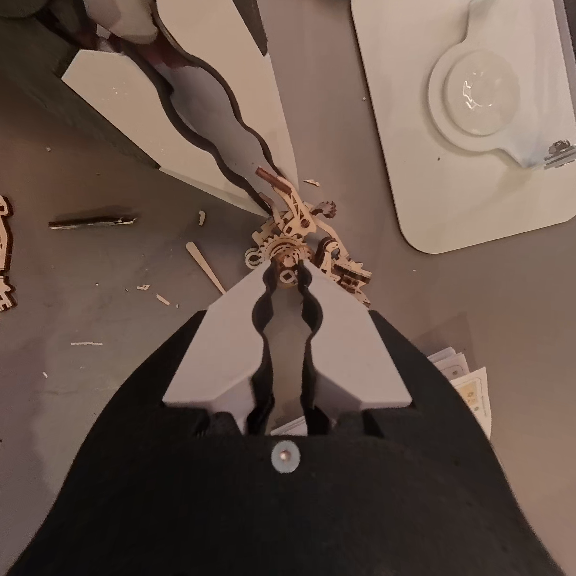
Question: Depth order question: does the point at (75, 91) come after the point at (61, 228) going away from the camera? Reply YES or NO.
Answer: NO

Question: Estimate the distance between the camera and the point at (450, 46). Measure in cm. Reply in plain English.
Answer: The point at (450, 46) is at a depth of 19.4 centimetres.

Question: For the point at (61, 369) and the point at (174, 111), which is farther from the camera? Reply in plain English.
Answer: Measured from the camera, the farther of the point at (61, 369) and the point at (174, 111) is the point at (61, 369).

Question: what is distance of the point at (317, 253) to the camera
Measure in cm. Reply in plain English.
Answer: The camera sees the point at (317, 253) at a depth of 15.9 centimetres.

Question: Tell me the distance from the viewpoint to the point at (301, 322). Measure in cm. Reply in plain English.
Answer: Along the camera's viewing axis, the point at (301, 322) is 19.7 centimetres out.

